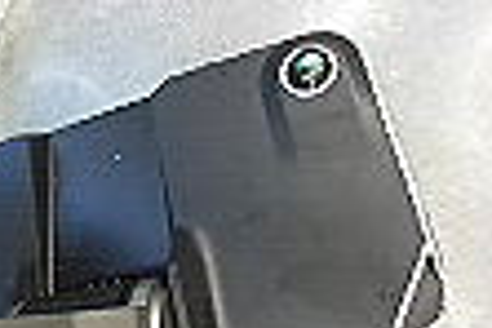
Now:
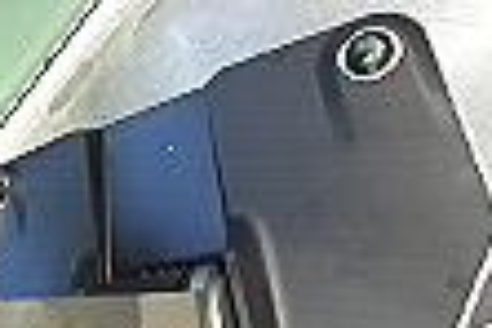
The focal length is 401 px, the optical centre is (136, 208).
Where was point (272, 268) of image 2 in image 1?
[214, 282]
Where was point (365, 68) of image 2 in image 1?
[305, 85]
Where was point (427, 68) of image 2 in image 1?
[362, 89]
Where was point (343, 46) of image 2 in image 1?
[285, 63]
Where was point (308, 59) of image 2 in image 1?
[251, 74]
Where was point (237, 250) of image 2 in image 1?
[179, 264]
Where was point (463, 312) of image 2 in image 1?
[394, 323]
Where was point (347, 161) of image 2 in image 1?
[288, 176]
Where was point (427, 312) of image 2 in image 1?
[361, 326]
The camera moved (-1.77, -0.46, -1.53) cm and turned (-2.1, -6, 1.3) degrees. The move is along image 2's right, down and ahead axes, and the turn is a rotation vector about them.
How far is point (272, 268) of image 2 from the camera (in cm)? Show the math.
In image 1: (214, 282)
Lens distortion: small
Corrected for the turn = (214, 282) rotated by (2.1, 6, -1.3) degrees = (260, 266)
Parallax in x = 260 − 272 = -12 px
Pixels from centre = 260 − 136 = 124 px
Depth = (focal length × move right − pixels from centre × move ahead) ÷ parallax = (401 × (-1.77) − 124 × (-1.53)) ÷ (-12) = (-709.77 − (-189.72)) ÷ (-12) = -520.05 ÷ (-12) = 43.3 cm
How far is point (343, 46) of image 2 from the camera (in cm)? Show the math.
In image 1: (285, 63)
Lens distortion: small
Corrected for the turn = (285, 63) rotated by (2.1, 6, -1.3) degrees = (334, 35)
Parallax in y = 35 − 46 = -11 px
Pixels from centre = 35 − 208 = -173 px
Depth = (focal length × move down − pixels from centre × move ahead) ÷ parallax = (401 × (-0.46) − (-173) × (-1.53)) ÷ (-11) = (-184.46 − 264.69) ÷ (-11) = -449.15 ÷ (-11) = 40.8 cm
